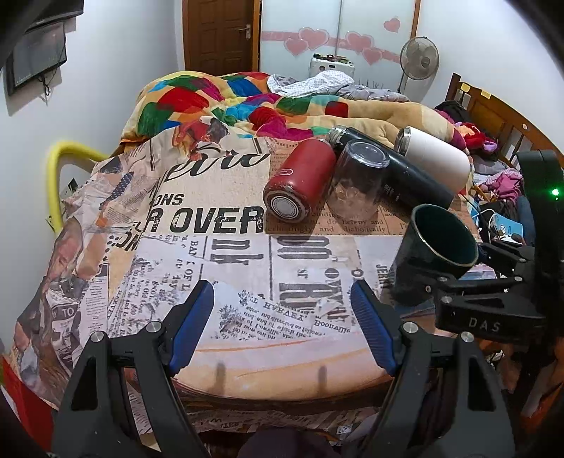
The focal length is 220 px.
If my eyes are on the white flask at column 434, row 157 and I'm where the camera is, should I glance right or left to spot the red flask at column 300, row 180?

left

When the black flask at column 395, row 169 and the red flask at column 300, row 180 are slid together sideways, which edge of the red flask at column 300, row 180 makes contact, right or left?

right

If y counts upward from the bottom of the image, does min(y of the white flask at column 434, row 157, y of the cup) equal the y of the white flask at column 434, row 157?

no

